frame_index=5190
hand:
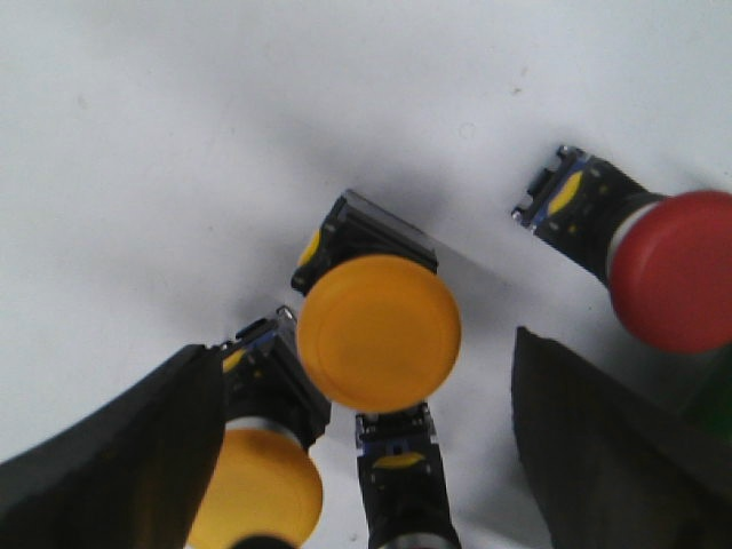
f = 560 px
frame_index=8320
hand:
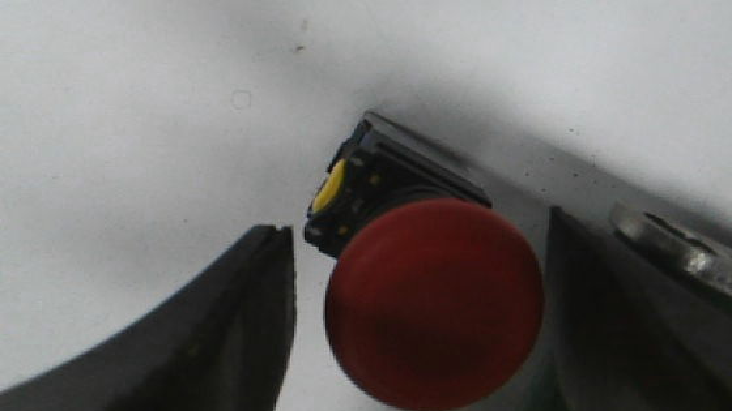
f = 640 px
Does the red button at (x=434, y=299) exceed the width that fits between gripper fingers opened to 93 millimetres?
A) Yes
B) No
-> B
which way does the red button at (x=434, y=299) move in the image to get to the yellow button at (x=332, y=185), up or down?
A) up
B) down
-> A
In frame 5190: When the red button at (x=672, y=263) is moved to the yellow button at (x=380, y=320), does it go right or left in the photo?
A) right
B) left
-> B
